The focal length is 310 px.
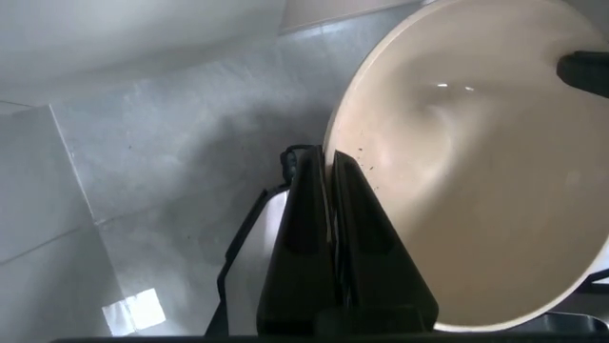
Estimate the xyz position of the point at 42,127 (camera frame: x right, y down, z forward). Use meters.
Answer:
(-0.458, -0.084, 0.532)

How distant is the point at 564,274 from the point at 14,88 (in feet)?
1.951

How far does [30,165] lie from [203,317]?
0.456 meters

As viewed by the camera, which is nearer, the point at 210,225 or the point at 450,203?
the point at 450,203

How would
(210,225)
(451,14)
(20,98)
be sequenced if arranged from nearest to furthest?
1. (451,14)
2. (20,98)
3. (210,225)

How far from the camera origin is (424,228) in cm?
17.1

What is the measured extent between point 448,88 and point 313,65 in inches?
20.36

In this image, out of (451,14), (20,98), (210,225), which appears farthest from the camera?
(210,225)

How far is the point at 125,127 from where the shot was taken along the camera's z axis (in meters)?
0.590

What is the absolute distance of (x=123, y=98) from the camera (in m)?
0.581

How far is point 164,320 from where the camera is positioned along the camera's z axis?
693mm

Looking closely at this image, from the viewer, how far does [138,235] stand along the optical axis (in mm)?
638

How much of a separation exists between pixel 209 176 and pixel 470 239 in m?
0.554

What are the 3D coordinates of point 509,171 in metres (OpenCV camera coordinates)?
(0.114, -0.002, 0.168)

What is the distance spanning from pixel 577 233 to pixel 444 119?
8.2cm

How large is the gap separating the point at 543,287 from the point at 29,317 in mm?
570

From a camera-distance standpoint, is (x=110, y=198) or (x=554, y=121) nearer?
(x=554, y=121)

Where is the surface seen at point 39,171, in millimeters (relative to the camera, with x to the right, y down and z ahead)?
(-434, -7, 499)

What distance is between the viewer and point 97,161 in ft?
1.942

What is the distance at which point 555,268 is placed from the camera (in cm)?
14.2

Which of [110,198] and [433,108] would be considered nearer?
[433,108]

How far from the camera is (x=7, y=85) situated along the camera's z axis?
1.282 feet

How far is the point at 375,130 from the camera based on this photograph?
161mm
